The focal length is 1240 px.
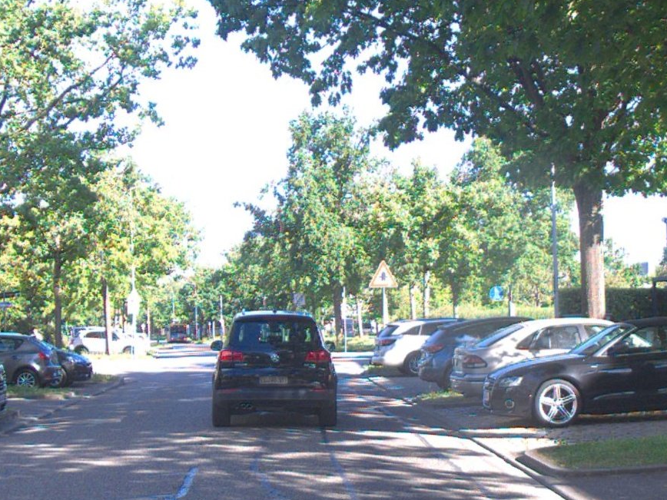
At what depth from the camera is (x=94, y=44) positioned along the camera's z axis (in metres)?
29.2

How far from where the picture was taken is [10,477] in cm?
1317

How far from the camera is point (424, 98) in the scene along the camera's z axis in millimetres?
26884

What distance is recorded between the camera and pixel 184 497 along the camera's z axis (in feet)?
35.4

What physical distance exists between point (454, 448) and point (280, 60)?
9.69m

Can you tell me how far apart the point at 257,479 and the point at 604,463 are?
11.4ft

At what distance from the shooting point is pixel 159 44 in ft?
99.1

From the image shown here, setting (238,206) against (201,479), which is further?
(238,206)

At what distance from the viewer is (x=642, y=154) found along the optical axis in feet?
71.3

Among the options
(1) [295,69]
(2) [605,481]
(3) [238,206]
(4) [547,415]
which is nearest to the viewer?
(2) [605,481]

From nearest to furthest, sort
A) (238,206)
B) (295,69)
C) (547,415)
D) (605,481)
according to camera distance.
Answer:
(605,481) < (547,415) < (295,69) < (238,206)

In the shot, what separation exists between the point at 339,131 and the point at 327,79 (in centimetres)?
3844

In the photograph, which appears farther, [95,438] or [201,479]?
[95,438]

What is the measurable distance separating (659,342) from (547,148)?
5.56 metres

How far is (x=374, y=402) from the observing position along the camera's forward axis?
23516mm

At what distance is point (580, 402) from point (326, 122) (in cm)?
4794

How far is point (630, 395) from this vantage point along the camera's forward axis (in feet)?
56.0

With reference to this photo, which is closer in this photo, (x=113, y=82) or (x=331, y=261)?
(x=113, y=82)

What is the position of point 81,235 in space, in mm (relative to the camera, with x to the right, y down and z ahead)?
(-7818, -436, 38590)

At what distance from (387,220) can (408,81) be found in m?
9.96

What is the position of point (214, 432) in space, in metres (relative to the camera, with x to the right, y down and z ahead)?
(-1.65, 2.41, 17.15)

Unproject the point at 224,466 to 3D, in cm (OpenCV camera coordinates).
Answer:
(-116, 219, 1311)

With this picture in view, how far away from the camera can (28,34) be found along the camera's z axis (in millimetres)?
25810
